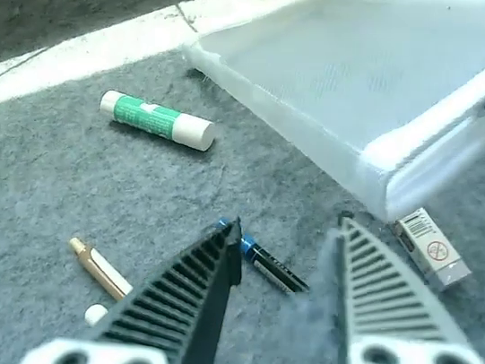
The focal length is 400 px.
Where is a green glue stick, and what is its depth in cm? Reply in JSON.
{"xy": [189, 130], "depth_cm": 26.0}
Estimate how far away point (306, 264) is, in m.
0.223
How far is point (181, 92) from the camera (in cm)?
30.2
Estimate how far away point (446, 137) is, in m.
0.149
